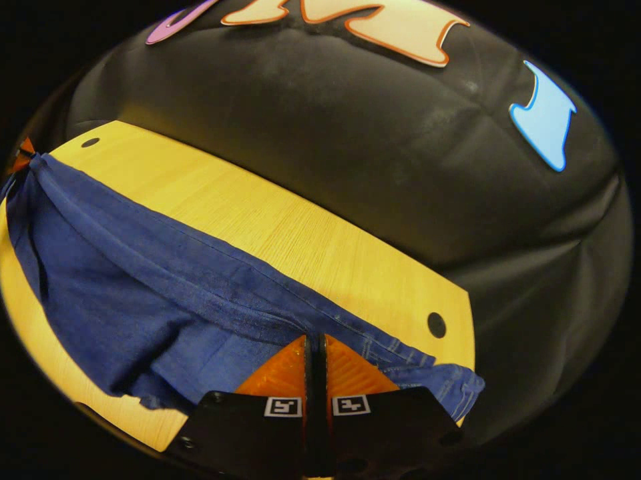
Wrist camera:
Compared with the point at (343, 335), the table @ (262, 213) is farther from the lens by 10 cm.
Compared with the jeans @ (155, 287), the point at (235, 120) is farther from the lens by 12 cm.
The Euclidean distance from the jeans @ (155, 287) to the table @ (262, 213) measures 19 cm.
